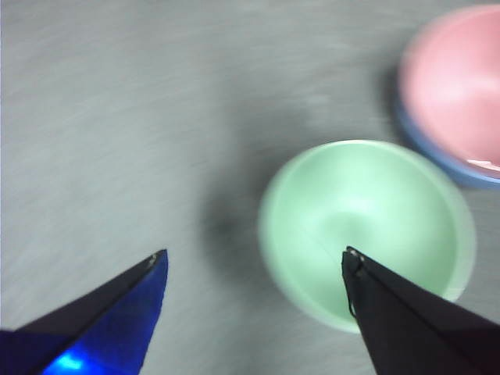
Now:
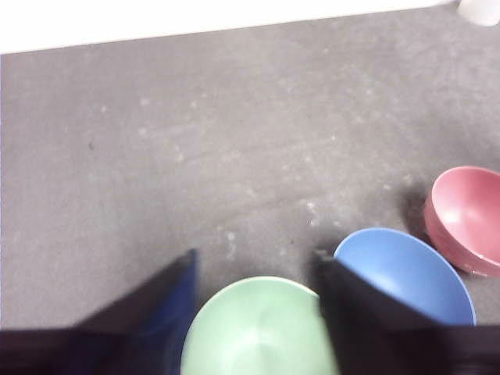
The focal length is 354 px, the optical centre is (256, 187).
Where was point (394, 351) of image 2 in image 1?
on the gripper
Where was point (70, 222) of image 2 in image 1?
[144, 88]
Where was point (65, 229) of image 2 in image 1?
[139, 96]
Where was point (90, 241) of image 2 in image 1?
[164, 107]
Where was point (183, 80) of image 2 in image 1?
out of view
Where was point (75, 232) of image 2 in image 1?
[149, 99]
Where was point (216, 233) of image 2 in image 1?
[294, 98]
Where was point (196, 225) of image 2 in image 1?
[272, 89]
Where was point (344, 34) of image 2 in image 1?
out of view
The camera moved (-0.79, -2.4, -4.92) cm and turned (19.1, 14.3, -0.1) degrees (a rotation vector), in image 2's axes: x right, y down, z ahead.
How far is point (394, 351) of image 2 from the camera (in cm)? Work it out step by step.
Same point in image 1: it moves with the camera, so can't triangulate
Estimated depth ≈ 7.2 cm
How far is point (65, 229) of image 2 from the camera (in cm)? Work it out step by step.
Same point in image 1: (139, 96)
Lens distortion: small
With the camera's turn undone = (139, 96) rotated by (-19.1, -14.3, 0.1) degrees = (35, 213)
Disparity in x = 35 - 65 = -30 px
Pixels from centre = 35 - 256 = -221 px
Depth = (focal length × move right - pixels from centre × move ahead) / disparity = (354 × (-0.79) - (-221) × (-4.92)) / (-30) = (-279.66 - 1087.32) / (-30) = -1366.98 / (-30) = 45.6 cm
